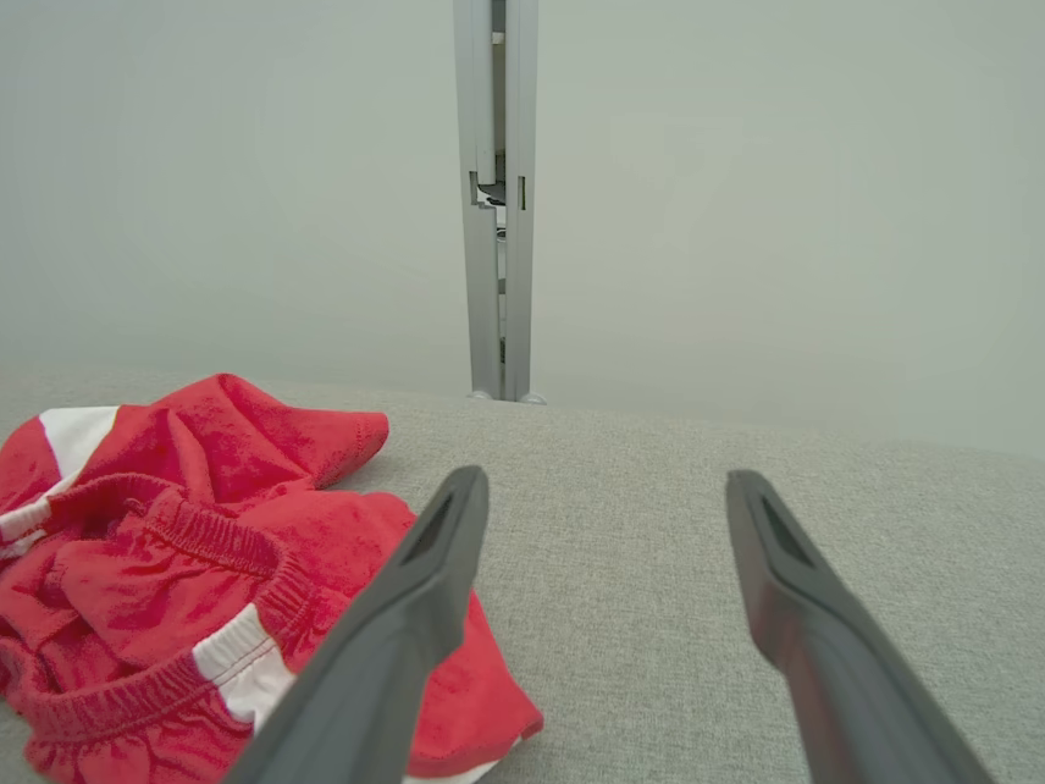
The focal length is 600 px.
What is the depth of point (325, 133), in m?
0.654
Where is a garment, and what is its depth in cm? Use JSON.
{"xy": [138, 598], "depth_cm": 20.9}
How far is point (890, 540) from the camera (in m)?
0.336
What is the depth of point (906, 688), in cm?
6.5
